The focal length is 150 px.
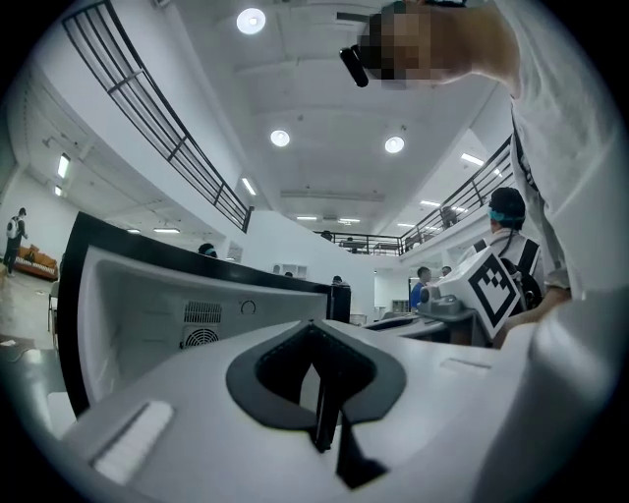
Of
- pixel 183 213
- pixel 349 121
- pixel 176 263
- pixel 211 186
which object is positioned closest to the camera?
pixel 176 263

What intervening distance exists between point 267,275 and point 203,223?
3588 millimetres

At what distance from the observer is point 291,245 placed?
4.519m

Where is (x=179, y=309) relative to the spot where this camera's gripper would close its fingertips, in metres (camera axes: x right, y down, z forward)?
(-0.288, 0.083, 0.132)

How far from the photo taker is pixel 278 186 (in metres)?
6.593

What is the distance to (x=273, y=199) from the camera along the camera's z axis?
7.011m

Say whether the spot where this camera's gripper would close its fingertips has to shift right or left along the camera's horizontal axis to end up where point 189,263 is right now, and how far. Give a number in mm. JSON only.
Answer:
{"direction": "left", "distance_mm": 128}

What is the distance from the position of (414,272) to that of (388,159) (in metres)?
5.480

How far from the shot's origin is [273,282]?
0.701 feet

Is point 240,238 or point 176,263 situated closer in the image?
point 176,263

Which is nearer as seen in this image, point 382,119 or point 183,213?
point 183,213

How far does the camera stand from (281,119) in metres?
3.682

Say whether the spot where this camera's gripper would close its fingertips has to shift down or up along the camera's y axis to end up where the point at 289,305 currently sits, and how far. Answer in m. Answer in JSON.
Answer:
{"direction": "down", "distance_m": 0.100}

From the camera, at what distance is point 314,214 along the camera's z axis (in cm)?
857.0

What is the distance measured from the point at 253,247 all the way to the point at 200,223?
1.849 meters

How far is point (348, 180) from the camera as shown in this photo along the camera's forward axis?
230.98 inches

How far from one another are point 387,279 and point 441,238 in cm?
356.1

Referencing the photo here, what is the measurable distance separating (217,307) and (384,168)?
6.380m

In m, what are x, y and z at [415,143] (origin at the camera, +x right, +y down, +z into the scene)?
(3.417, -3.354, 3.633)

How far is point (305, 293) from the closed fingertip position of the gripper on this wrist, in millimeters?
170

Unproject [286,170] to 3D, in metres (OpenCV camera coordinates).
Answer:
(-0.969, -3.158, 5.679)

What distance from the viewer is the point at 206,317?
0.950ft

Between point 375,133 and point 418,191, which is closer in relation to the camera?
point 375,133

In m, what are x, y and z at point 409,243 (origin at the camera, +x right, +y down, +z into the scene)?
(4.358, -0.163, 5.798)

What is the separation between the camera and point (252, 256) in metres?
4.424

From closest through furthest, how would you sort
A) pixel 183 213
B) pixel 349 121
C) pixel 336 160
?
pixel 183 213, pixel 349 121, pixel 336 160

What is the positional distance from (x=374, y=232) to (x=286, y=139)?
276.40 inches
